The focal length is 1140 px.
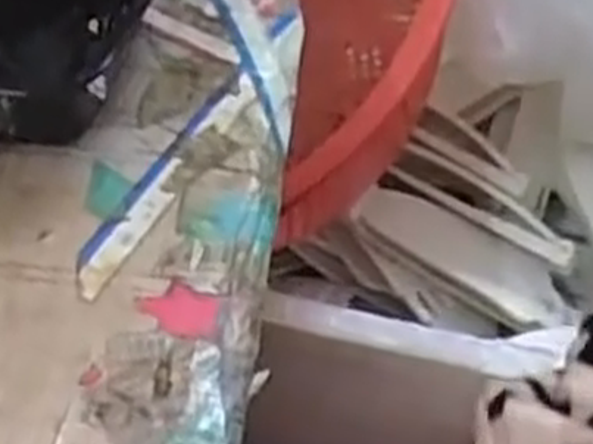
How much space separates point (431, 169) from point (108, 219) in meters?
0.423

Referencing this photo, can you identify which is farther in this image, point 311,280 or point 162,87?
point 311,280

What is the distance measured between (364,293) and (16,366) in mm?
468

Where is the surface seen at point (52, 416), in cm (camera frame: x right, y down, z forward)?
(-8.1, 6.4, 37.8)

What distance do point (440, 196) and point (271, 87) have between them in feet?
1.139

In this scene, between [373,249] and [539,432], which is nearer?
[539,432]

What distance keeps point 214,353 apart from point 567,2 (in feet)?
1.300

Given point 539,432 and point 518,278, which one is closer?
point 539,432

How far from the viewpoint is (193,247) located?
0.419m

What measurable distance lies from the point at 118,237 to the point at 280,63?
4.60 inches

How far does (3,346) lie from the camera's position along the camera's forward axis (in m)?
0.396

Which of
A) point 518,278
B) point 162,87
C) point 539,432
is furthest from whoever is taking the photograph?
point 518,278

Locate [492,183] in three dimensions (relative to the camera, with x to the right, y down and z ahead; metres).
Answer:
(0.136, -0.028, 0.803)

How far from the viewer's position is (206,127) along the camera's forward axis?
0.458 meters

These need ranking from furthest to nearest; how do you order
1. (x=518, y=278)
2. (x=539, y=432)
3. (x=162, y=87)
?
(x=518, y=278)
(x=162, y=87)
(x=539, y=432)

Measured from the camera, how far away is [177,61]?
19.20 inches

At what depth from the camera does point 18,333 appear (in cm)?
40.0

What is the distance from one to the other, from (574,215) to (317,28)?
0.797 ft

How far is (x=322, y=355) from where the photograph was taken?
2.395 ft

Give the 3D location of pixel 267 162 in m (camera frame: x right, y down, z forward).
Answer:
(-0.012, -0.024, 0.450)

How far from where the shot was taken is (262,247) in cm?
42.7

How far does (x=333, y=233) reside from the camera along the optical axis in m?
0.809

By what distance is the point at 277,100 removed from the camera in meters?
0.477
